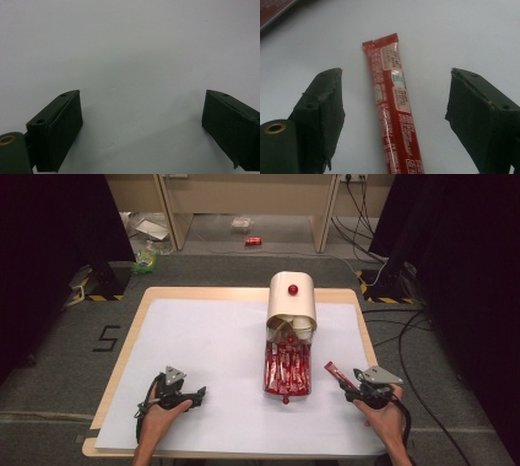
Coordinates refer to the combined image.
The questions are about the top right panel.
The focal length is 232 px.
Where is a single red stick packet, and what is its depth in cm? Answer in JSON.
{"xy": [394, 117], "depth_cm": 12.8}
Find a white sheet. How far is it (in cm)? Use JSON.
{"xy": [481, 5], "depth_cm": 23.2}
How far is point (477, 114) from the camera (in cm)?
7.7
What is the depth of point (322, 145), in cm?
7.1
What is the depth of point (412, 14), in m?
0.21
